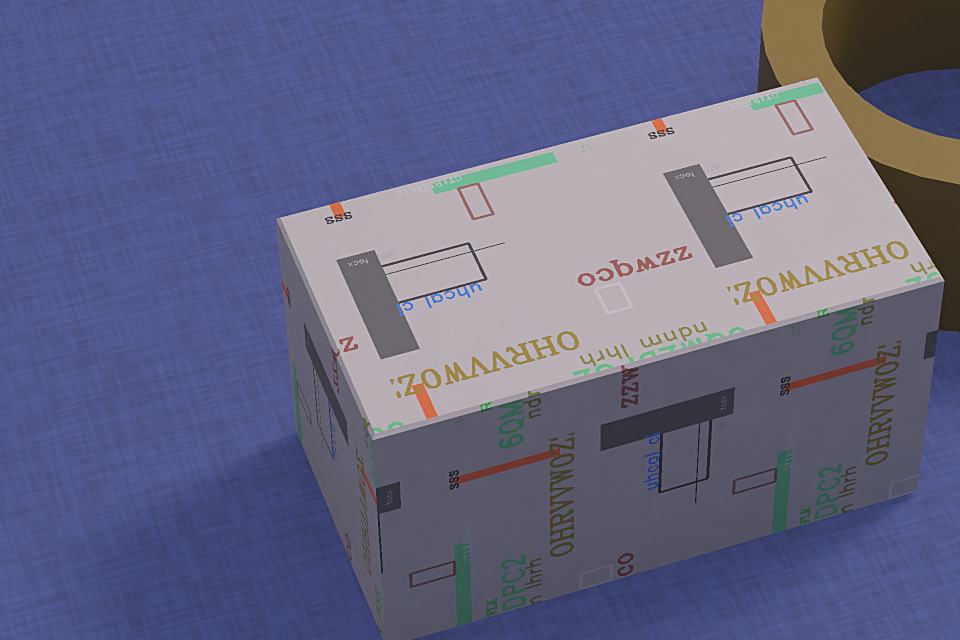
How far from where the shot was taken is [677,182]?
2.228 ft

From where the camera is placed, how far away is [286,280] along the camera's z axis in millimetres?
683

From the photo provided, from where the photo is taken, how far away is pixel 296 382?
706 millimetres

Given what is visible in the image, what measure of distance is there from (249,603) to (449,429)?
80 mm

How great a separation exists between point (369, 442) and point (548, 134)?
6.80 inches

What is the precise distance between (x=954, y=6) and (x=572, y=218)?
161 millimetres

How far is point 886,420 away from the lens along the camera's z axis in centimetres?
68.7

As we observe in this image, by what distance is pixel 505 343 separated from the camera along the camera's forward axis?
25.54 inches

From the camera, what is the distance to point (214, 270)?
761mm

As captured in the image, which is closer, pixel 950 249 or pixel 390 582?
pixel 390 582

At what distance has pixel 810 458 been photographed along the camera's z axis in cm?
68.7

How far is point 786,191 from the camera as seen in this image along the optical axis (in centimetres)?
67.7

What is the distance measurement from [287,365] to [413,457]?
4.12 inches

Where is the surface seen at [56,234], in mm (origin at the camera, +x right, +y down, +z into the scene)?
(-102, -21, 770)

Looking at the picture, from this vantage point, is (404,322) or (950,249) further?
(950,249)

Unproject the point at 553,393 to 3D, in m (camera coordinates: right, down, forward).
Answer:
(0.015, 0.015, 0.642)

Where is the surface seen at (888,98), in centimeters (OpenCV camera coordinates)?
(10.2, -5.5, 79.7)

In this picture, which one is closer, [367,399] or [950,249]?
[367,399]

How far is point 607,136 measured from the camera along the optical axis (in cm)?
68.9

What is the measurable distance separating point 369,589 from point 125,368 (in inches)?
3.66

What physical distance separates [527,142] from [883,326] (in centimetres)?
15.1
